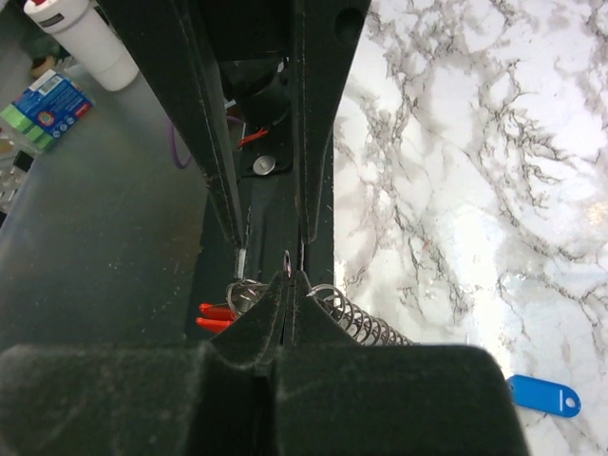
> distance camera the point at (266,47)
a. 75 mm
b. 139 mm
b
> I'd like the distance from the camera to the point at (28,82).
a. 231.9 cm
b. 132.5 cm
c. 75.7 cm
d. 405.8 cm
a
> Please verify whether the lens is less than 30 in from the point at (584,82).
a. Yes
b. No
a
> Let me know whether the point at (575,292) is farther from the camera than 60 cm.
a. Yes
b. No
b
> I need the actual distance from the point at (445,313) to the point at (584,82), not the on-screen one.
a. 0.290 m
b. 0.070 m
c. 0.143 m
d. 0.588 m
a
